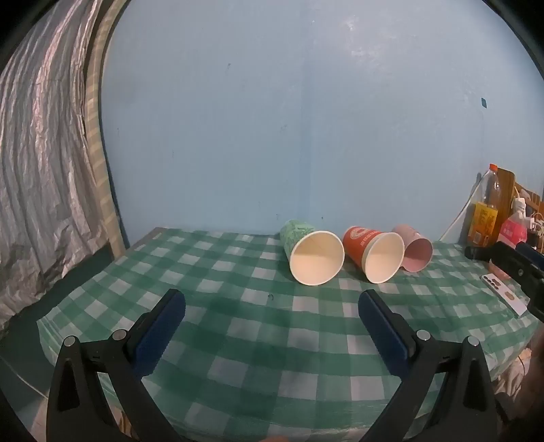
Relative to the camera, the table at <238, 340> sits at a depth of 0.20 m.
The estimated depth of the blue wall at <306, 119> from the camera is 0.38 m.
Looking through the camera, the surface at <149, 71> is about 0.34 m away.
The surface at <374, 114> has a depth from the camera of 0.36 m.
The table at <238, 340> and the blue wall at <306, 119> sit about 0.40 m from each other.
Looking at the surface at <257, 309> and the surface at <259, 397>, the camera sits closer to the surface at <259, 397>.
